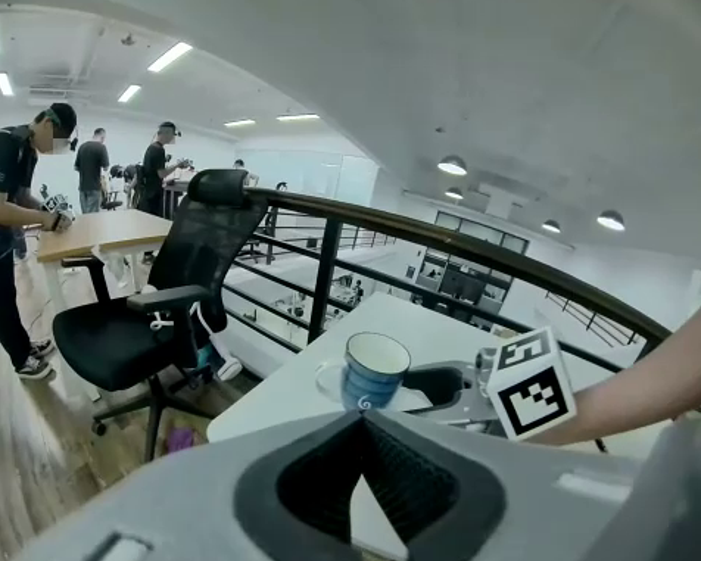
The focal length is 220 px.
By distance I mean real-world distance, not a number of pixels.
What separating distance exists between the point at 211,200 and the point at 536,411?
1.23 metres

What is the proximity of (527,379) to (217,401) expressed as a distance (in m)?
1.33

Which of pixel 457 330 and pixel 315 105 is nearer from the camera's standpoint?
pixel 457 330

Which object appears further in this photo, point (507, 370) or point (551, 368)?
point (507, 370)

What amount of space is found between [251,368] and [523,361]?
1.30 metres

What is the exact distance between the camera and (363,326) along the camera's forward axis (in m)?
0.48

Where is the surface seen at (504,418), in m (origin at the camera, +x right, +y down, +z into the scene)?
(0.133, 0.117, 0.145)

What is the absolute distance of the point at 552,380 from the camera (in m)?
0.13

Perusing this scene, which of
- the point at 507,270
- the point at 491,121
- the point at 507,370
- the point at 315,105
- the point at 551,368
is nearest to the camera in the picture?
the point at 551,368

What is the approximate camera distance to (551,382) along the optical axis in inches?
5.19

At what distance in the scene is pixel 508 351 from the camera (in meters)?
0.19

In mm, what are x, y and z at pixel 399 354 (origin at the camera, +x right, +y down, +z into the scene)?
(58, 86, 248)

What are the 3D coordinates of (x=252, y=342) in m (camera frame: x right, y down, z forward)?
(-0.641, 0.392, 1.351)

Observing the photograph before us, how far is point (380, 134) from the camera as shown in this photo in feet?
12.51

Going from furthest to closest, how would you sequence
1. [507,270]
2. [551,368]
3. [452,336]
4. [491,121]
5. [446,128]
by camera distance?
[446,128]
[491,121]
[507,270]
[452,336]
[551,368]

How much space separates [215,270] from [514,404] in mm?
999

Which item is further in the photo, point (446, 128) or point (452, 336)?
point (446, 128)

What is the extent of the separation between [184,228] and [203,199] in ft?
0.54

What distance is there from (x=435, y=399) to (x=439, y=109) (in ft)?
15.08

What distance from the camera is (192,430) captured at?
79.7 centimetres

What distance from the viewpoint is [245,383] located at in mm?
1160

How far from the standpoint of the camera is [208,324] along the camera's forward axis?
784 mm

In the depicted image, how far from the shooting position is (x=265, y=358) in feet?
4.08
